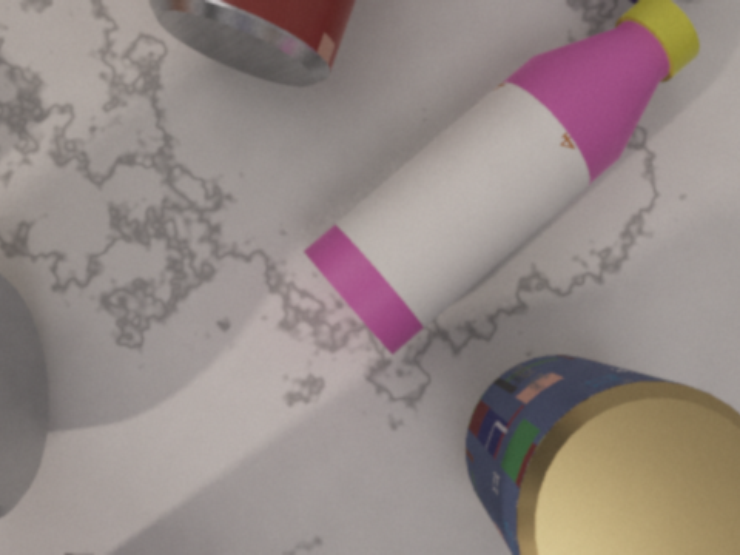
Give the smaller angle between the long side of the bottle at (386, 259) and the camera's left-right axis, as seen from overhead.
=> 41°
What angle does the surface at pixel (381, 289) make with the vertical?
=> 81°
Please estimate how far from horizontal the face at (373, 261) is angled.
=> 12°
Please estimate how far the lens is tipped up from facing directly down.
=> 2°
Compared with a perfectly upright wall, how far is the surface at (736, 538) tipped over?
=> 90°
